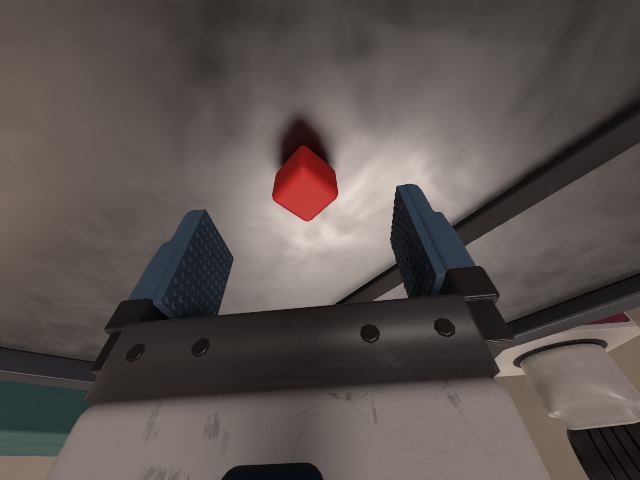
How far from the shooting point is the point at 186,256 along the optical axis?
3.99 inches

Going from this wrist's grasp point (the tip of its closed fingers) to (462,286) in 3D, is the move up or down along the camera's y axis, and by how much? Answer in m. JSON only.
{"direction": "down", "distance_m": 0.021}

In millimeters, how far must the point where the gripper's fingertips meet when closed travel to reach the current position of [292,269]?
114

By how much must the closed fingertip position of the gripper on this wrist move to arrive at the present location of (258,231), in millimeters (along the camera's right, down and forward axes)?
(-42, 0, 70)

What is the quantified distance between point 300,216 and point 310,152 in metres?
0.038

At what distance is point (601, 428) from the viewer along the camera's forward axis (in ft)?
1.788

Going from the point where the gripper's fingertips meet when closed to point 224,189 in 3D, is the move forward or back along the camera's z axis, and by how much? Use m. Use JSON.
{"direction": "forward", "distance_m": 0.041}

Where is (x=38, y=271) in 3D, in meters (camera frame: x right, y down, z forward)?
(-0.260, 0.029, 0.229)

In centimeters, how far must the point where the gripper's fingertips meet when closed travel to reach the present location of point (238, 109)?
7.4

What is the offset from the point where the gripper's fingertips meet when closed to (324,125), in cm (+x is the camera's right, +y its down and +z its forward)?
(1.1, -5.9, 1.2)

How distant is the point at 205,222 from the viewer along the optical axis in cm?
11.8

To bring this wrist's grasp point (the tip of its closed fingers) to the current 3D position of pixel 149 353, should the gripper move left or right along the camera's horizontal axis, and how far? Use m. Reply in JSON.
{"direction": "left", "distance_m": 0.036}

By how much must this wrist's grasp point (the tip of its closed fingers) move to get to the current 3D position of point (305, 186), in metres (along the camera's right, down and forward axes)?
(0.000, -0.022, 0.006)

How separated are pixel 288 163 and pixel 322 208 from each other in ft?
0.111

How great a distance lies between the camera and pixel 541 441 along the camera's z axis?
223.4cm

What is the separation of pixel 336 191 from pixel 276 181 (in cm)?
3.7

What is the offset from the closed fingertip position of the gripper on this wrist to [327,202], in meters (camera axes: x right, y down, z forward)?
(0.012, -0.015, 0.014)

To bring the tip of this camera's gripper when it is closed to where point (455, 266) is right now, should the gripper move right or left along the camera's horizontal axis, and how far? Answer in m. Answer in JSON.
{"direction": "right", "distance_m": 0.051}

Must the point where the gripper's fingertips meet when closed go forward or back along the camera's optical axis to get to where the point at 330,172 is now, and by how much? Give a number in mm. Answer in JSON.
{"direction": "forward", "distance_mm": 21}

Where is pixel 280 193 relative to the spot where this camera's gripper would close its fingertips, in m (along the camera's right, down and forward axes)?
(-0.014, -0.019, 0.009)
